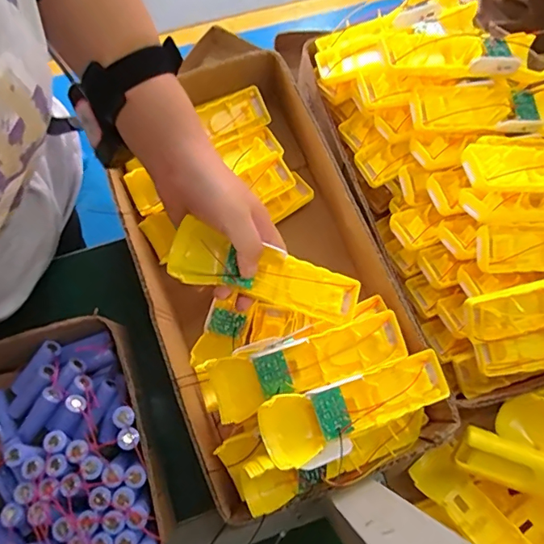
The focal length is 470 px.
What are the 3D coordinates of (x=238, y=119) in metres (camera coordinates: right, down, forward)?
(-0.037, -0.169, 0.522)

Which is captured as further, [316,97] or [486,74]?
[316,97]

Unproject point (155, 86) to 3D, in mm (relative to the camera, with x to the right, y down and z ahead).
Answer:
(-85, -135, 344)

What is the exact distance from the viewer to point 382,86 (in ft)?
1.456

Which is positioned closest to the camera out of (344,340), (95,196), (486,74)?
(344,340)

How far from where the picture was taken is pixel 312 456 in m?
0.353

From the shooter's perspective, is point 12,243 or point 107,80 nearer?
point 107,80

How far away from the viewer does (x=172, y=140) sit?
13.30 inches

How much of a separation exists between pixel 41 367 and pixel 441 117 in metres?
0.430

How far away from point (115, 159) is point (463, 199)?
0.301 meters

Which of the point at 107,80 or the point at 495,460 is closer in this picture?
the point at 107,80

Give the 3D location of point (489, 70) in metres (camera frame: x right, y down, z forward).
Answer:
(0.200, -0.185, 0.434)

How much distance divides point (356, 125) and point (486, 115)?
12.9 cm

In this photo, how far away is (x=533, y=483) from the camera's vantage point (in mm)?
409

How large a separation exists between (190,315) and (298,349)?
0.528ft

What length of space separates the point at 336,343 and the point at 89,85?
27.7 cm

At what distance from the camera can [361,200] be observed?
18.52 inches

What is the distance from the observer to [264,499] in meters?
0.377

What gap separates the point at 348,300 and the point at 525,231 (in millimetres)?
163

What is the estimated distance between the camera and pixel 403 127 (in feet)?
1.484

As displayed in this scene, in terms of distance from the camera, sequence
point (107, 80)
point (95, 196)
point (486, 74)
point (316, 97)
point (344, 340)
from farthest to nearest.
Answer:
1. point (95, 196)
2. point (316, 97)
3. point (486, 74)
4. point (344, 340)
5. point (107, 80)

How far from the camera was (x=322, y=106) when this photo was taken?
50.9cm

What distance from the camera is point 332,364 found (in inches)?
15.49
